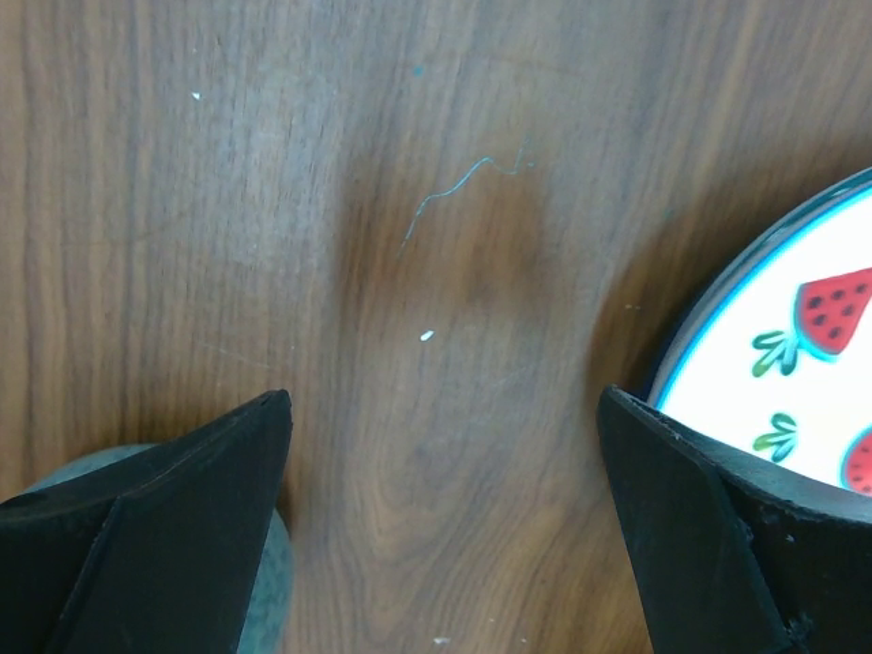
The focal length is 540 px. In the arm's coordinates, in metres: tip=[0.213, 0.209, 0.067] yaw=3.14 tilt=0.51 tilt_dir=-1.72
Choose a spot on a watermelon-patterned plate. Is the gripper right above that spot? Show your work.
Watermelon-patterned plate: pixel (765, 371)
Spot straight below the gripper: (430, 327)
Error right in the image ≈ 0.112 m
Error up in the image ≈ -0.006 m
Image right, in the arm's axes = (cos(yaw), sin(yaw)) = (cos(3.14), sin(3.14)) = (-1.000, 0.002)
Image up, in the arm's axes = (-sin(yaw), cos(yaw)) = (-0.002, -1.000)
Move = error right · image right + error up · image up = 0.112 · (-1.000, 0.002) + (-0.006) · (-0.002, -1.000) = (-0.112, 0.006) m
Goal = tip + move = (0.213, 0.209) + (-0.112, 0.006) = (0.101, 0.215) m
Distance to move = √((-0.112)² + 0.006²) = 0.112 m
Lined up (within 0.02 m)? 0.112 ≥ 0.02, so no
